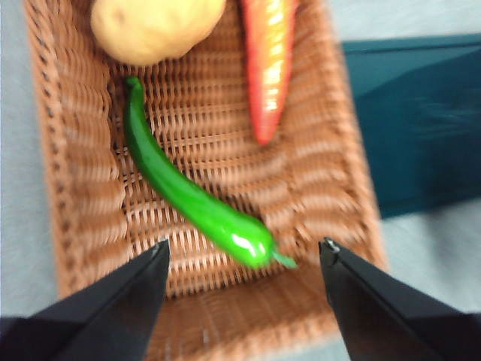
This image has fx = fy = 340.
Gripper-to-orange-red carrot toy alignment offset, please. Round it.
Needs 1 inch right and 3 inches up to point at the orange-red carrot toy.

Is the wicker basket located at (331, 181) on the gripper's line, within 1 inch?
No

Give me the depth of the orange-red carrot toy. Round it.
10 inches.

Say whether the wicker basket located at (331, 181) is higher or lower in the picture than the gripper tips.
In the picture, the wicker basket located at (331, 181) appears higher than the gripper tips.

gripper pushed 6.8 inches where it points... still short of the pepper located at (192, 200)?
No

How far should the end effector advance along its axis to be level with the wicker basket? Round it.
The wicker basket is 5 inches ahead.

